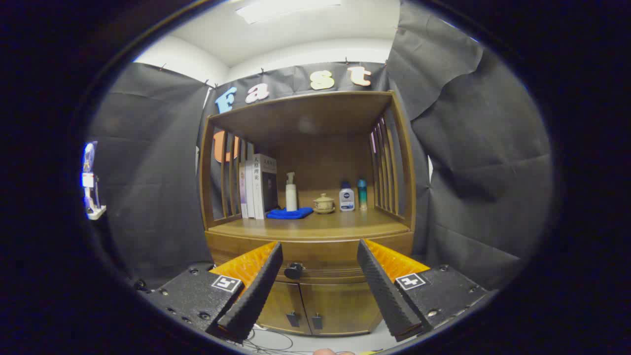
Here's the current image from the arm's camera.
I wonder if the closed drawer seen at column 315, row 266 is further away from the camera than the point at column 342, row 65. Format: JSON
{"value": false}

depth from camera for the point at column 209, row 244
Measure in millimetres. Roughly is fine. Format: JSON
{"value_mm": 335}

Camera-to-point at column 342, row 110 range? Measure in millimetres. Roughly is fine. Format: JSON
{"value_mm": 438}

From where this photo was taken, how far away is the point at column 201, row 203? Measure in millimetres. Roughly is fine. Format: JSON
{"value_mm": 354}

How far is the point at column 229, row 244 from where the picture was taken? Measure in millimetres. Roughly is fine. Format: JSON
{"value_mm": 331}

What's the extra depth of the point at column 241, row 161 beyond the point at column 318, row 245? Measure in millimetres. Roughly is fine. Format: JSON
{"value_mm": 251}

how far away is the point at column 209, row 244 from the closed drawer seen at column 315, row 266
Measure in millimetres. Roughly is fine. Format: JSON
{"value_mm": 312}

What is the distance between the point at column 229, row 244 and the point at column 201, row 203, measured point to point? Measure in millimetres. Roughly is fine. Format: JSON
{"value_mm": 156}

